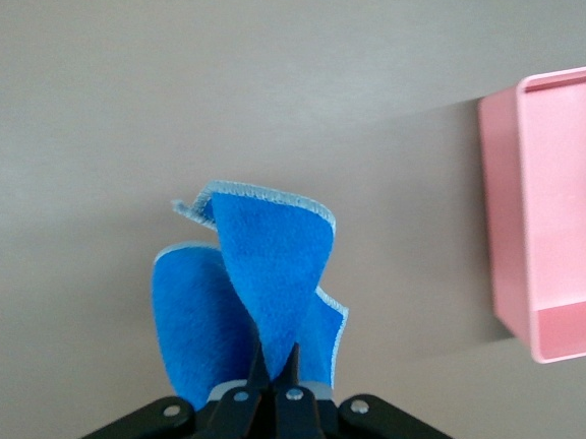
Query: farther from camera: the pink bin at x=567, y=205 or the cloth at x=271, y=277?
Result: the pink bin
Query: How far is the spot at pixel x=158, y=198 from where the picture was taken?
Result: approximately 49.8 cm
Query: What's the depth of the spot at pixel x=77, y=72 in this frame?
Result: approximately 46.7 cm
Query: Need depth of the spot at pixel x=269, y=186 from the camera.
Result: approximately 49.9 cm
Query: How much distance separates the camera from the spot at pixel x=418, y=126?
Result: approximately 49.1 cm
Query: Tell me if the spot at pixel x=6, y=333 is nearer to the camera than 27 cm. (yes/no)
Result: no
